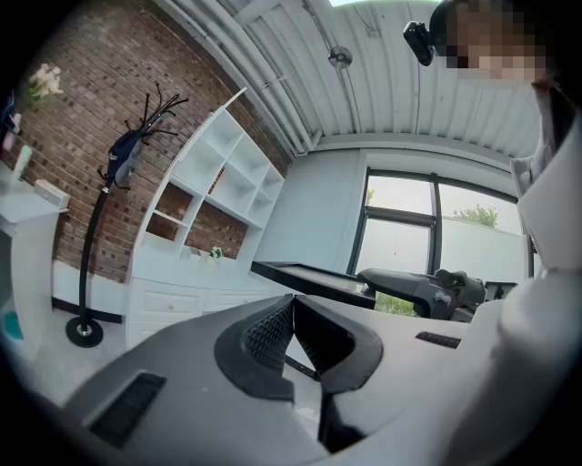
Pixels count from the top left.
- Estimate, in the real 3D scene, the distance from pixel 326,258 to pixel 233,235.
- roughly 3.6 feet
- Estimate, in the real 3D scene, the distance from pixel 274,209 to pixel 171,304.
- roughly 5.5 feet
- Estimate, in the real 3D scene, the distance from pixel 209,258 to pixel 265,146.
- roughly 5.1 feet
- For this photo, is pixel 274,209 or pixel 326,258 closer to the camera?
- pixel 326,258
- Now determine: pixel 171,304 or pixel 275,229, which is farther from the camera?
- pixel 275,229
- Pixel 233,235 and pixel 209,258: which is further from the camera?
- pixel 233,235
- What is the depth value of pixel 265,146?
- roughly 5.5 feet
